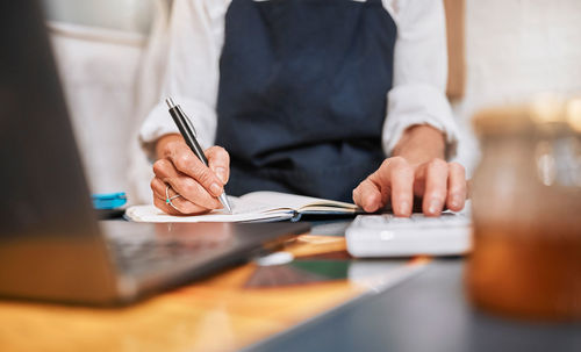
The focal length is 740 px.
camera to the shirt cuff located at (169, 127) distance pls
38.7 in
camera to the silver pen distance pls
31.7 in
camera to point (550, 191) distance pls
17.3 in
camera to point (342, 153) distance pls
40.1 in
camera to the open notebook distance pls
29.6 in
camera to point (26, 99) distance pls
17.8 in
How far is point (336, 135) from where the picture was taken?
39.8 in
